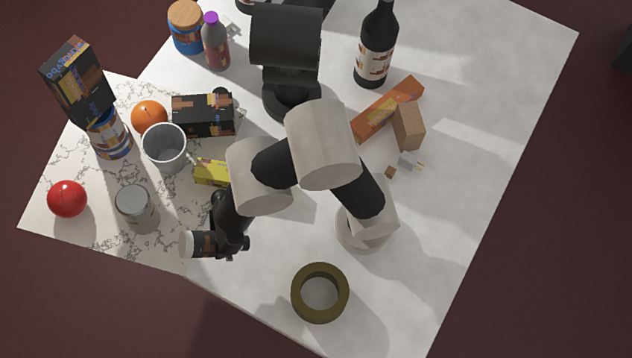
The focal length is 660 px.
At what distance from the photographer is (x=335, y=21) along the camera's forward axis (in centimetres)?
155.0

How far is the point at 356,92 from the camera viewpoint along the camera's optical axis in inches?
58.20

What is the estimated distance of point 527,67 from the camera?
59.99 inches

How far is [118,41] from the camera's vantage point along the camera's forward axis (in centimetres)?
229.3

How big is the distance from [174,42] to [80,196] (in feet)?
1.341

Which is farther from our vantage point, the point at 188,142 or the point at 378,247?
the point at 188,142

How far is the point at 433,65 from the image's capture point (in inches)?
59.65

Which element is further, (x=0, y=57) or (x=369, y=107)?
(x=0, y=57)

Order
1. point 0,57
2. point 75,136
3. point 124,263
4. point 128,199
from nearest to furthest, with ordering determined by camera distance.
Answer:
point 128,199
point 75,136
point 124,263
point 0,57

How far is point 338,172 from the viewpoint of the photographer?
906 mm

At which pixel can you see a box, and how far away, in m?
(204,114), 1.358 m

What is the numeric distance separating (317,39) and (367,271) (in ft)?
1.699

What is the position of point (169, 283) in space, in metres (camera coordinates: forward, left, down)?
(1.978, 0.442, 0.314)

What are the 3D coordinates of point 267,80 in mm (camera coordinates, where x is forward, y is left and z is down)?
(1306, 96, -195)

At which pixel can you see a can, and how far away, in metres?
[138, 209], 1.221 metres

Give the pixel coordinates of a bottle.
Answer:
(215,42)

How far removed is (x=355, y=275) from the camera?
1318mm

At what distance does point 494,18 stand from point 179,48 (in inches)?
29.47

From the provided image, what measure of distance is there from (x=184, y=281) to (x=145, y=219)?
76.4 cm

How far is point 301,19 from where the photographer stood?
1.012 meters

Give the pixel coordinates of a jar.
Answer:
[186, 26]
